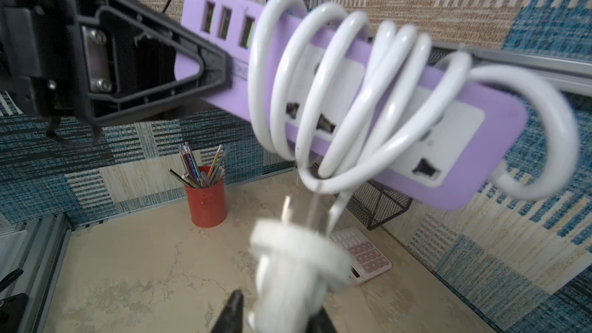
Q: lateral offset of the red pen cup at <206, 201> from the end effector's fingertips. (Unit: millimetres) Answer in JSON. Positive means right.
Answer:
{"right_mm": -161}
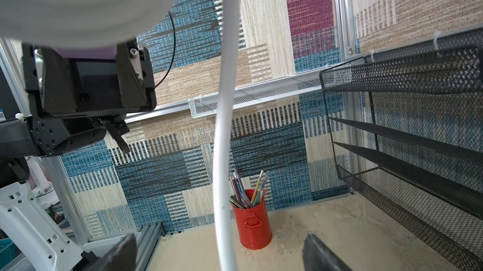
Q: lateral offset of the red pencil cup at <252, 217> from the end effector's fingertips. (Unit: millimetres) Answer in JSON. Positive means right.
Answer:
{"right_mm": 78}
